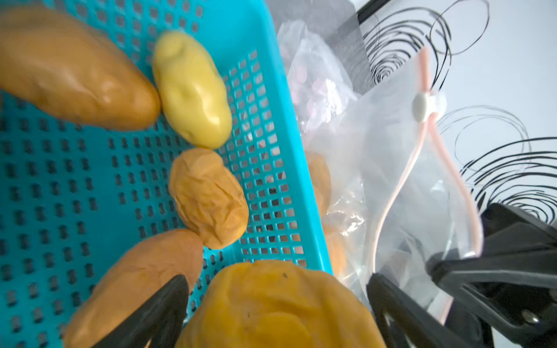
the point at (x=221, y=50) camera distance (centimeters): 19
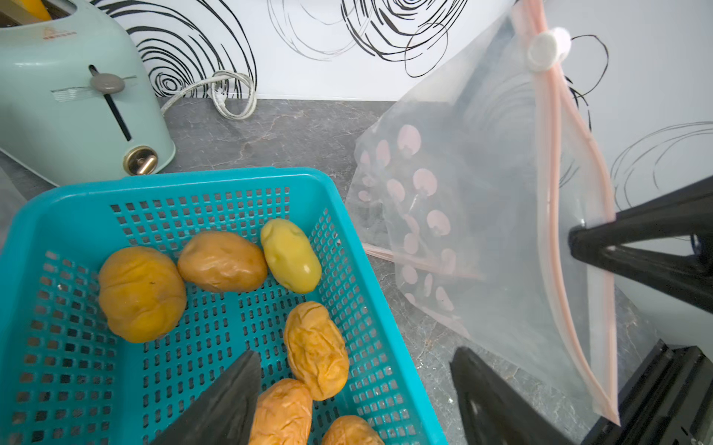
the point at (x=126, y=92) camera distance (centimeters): 26
